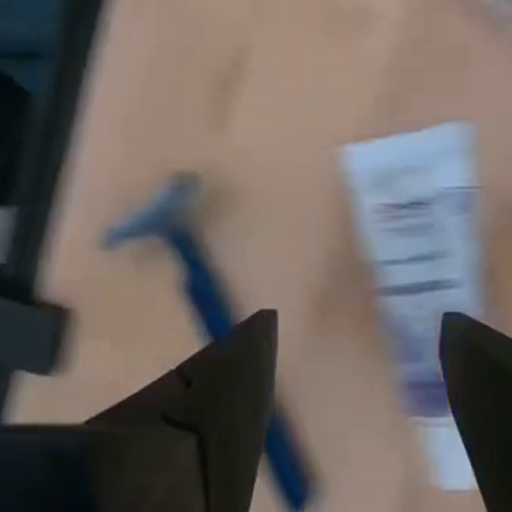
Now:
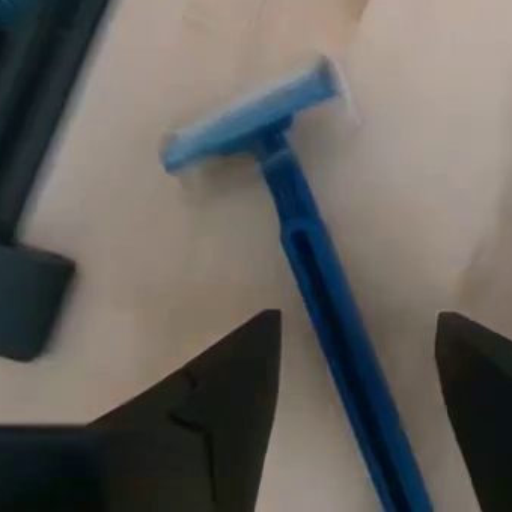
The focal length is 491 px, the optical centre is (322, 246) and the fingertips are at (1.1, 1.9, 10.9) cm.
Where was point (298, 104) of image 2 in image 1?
[172, 206]
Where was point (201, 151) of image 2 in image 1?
[127, 234]
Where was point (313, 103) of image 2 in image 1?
[181, 204]
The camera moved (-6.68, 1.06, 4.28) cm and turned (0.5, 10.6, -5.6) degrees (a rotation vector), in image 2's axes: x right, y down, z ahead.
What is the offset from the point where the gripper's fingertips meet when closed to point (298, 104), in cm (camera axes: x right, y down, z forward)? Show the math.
Match in image 1: (172, 206)
Lens distortion: small
With the camera's turn undone = (172, 206) rotated by (-0.5, -10.6, 5.6) degrees = (71, 187)
Shift in x = 71 - 298 = -227 px
Pixels from centre = 71 - 322 = -251 px
Depth = (focal length · move right - pixels from centre · move ahead) / shift = (491 · (-6.68) - (-251) · 4.28) / (-227) = (-3279.88 - (-1074.28)) / (-227) = -2205.6 / (-227) = 9.7 cm
Right of the camera = (x - centre x) · depth / focal length = (298 - 322) · 9.7 / 491 = -0.5 cm
Down from the camera = (y - centre y) · depth / focal length = (104 - 246) · 9.7 / 491 = -2.8 cm
From the fingertips = (right, down, depth) - fingertips = (-0.5, -2.8, 9.7) - (1.1, 1.9, 10.9) = (-1.6, -4.7, -1.2) cm
Between the fingers? no
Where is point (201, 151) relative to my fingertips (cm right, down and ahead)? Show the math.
Match in image 1: (127, 234)
Lens distortion: small
With the camera's turn undone = (127, 234) rotated by (-0.5, -10.6, 5.6) degrees = (15, 212)
Shift in x = 15 - 201 = -186 px
Pixels from centre = 15 - 322 = -307 px
Depth = (focal length · move right - pixels from centre · move ahead) / shift = (491 · (-6.68) - (-307) · 4.28) / (-186) = (-3279.88 - (-1313.96)) / (-186) = -1965.92 / (-186) = 10.6 cm
Right of the camera = (x - centre x) · depth / focal length = (201 - 322) · 10.6 / 491 = -2.6 cm
Down from the camera = (y - centre y) · depth / focal length = (151 - 246) · 10.6 / 491 = -2.1 cm
From the fingertips = (right, down, depth) - fingertips = (-2.6, -2.1, 10.6) - (1.1, 1.9, 10.9) = (-3.7, -4.0, -0.3) cm
Between the fingers? no
